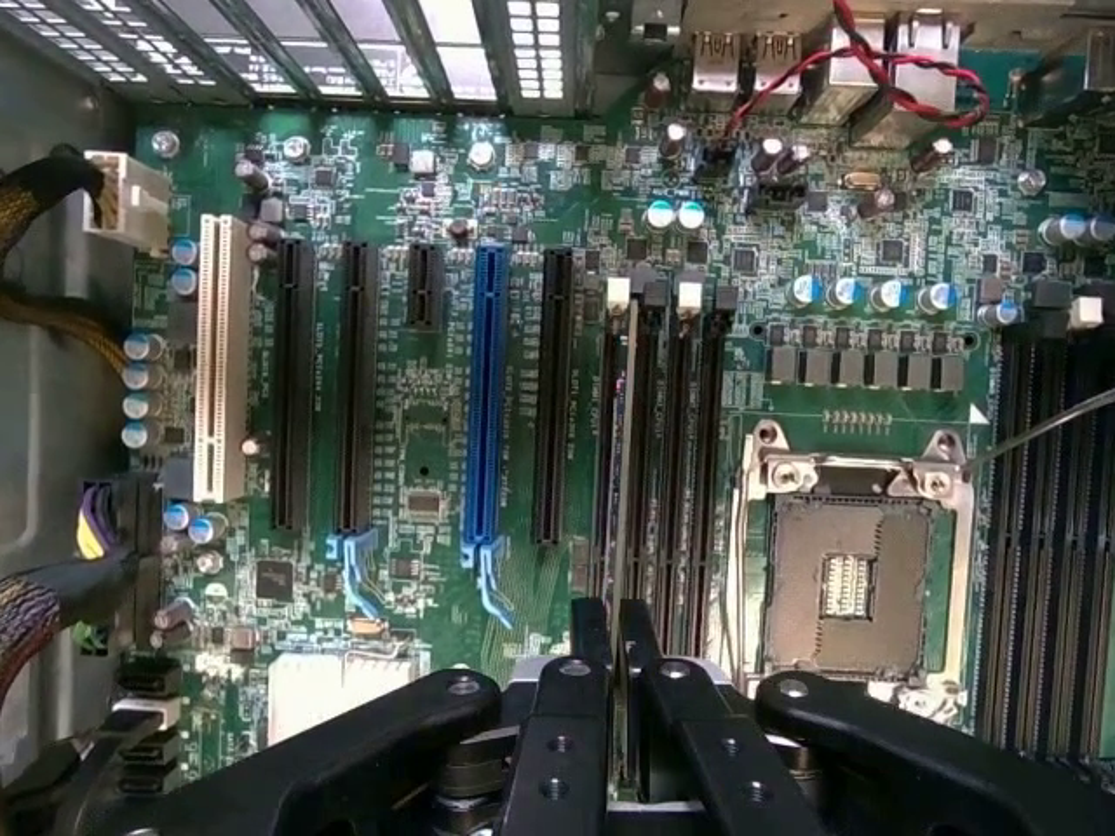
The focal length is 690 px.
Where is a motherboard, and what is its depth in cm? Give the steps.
Position in the image: (471, 373)
Endpoints: (126, 441), (997, 390)
Size in the image = √((997 - 126)² + (441 - 390)²) = 872 px
True size ≈ 27.2 cm
Distance from the camera = focal length · true size / size in the image = 690 · 27.2 / 872 = 21.5 cm
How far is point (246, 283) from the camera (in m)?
0.21
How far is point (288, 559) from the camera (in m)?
0.22
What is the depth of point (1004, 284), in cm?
21.1
